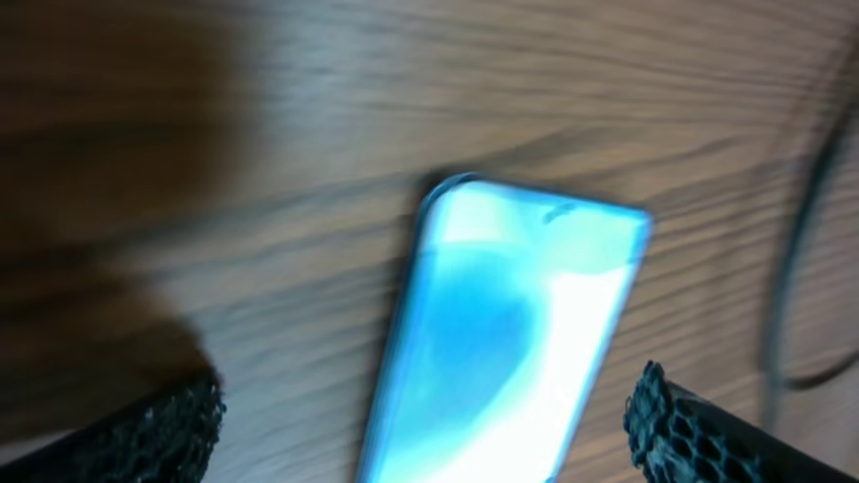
Must the jaws be moved left so they line up with the phone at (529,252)? No.
Does the TCP fall short of the phone after 69 mm along its heading? No.
Up or down in the image to point at the phone? Up.
